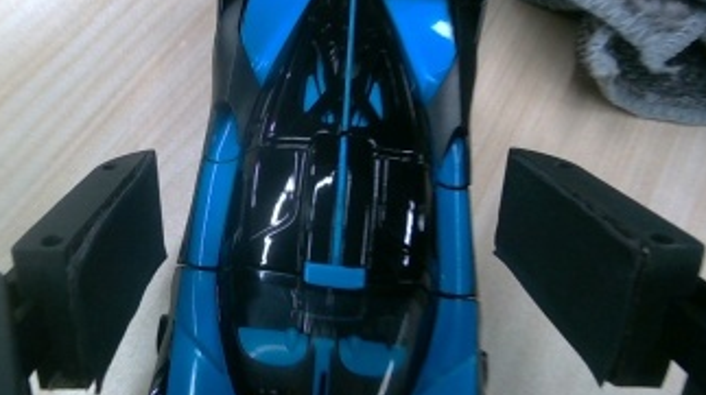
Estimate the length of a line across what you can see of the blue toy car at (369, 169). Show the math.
Real span: about 5.9 cm
Edge pixels: (200, 168), (466, 171)
Span in the image = sqrt((466 - 200)^2 + (171 - 168)^2) = 266 px
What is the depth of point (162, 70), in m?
0.145
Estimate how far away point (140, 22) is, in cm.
15.1
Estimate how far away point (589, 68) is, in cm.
14.1
